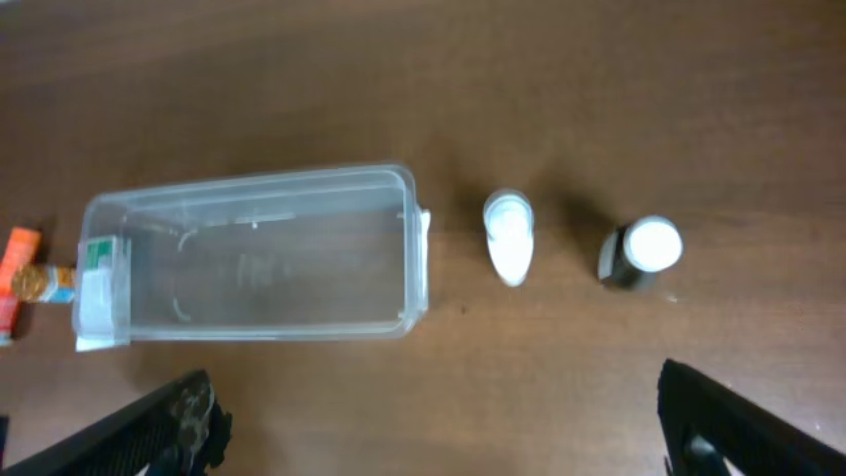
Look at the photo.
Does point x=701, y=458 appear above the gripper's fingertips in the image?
no
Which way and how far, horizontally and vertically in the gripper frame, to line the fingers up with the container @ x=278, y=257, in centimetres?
15.2 to the left; 13.8 down
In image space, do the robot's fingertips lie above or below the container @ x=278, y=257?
below
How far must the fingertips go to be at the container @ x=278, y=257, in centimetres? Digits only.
39.2
